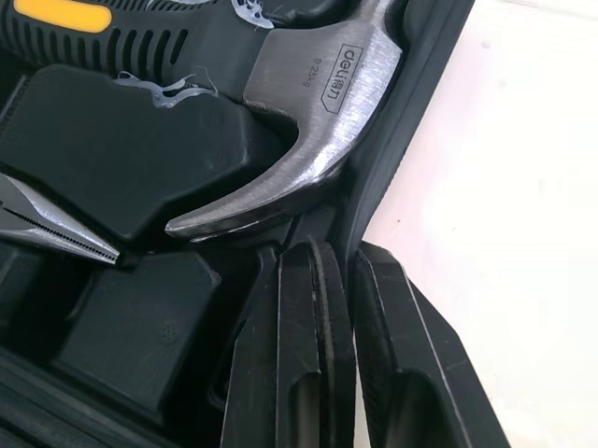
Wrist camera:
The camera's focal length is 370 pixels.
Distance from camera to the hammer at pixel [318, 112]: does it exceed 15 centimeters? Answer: No
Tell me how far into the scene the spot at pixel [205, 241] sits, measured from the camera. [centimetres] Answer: 9.9 centimeters
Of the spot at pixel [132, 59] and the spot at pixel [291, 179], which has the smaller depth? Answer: The spot at pixel [291, 179]
